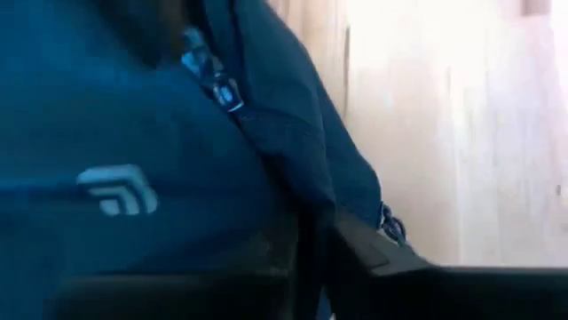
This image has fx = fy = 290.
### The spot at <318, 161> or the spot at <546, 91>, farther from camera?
The spot at <546, 91>.

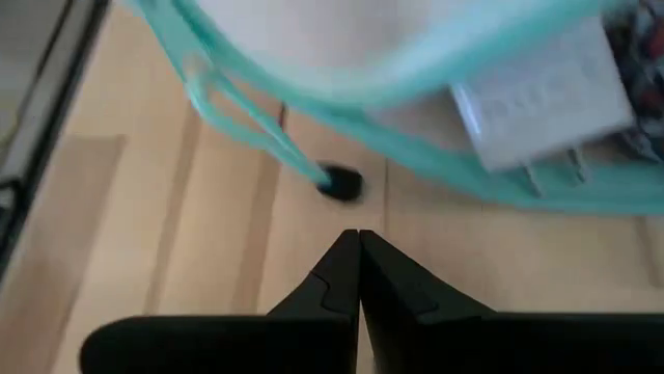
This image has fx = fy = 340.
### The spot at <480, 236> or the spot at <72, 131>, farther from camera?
The spot at <72, 131>.

